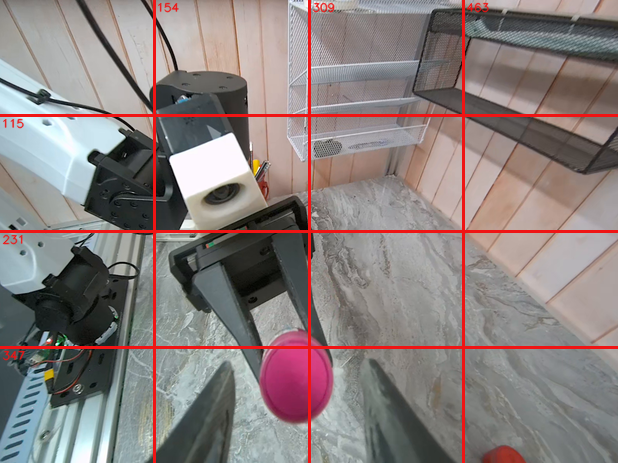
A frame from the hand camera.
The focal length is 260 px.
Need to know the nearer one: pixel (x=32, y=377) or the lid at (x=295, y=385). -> The lid at (x=295, y=385).
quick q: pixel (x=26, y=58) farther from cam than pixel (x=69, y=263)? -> Yep.
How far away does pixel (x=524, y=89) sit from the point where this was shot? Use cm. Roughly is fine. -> 49 cm.
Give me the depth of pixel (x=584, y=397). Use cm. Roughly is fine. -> 38 cm.
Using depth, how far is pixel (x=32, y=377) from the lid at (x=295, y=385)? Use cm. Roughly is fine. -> 49 cm.
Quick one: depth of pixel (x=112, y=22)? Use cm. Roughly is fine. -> 45 cm.
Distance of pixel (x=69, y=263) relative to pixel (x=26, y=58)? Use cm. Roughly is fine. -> 39 cm.
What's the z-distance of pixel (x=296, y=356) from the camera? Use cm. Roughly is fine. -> 11 cm.
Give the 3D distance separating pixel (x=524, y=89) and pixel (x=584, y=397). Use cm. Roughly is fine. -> 48 cm.
